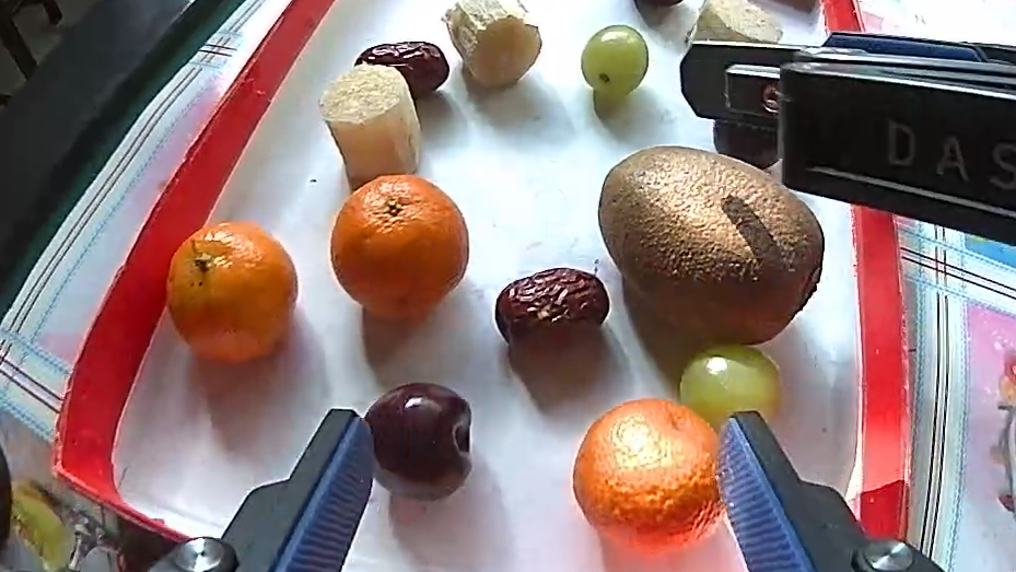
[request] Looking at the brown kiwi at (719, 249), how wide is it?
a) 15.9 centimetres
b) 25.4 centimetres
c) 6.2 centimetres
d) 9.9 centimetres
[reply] c
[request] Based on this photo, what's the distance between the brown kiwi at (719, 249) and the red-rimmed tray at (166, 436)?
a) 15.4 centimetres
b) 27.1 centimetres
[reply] a
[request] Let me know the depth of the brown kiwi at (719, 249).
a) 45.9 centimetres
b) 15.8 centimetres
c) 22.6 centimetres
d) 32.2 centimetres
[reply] b
